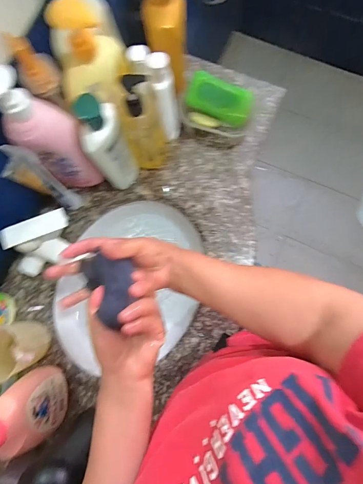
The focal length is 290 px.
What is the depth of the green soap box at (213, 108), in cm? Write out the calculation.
Edges: (182, 95), (249, 124)
Physical size: about 14.2 cm
Size in pixels = sqrt((249 - 182)^2 + (124 - 95)^2) = 73 px
Depth = focal length * physical size / size in pixels = 290 * 14.2 / 73 = 56.4 cm
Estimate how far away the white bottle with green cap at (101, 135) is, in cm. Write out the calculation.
Edges: (85, 93), (122, 190)
Physical size: about 17.6 cm
Size in pixels = sqrt((122 - 85)^2 + (190 - 93)^2) = 104 px
Depth = focal length * physical size / size in pixels = 290 * 17.6 / 104 = 49.1 cm
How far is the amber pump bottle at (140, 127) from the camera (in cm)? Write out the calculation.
Edges: (127, 73), (154, 169)
Physical size: about 16.9 cm
Size in pixels = sqrt((154 - 127)^2 + (169 - 73)^2) = 100 px
Depth = focal length * physical size / size in pixels = 290 * 16.9 / 100 = 49.0 cm
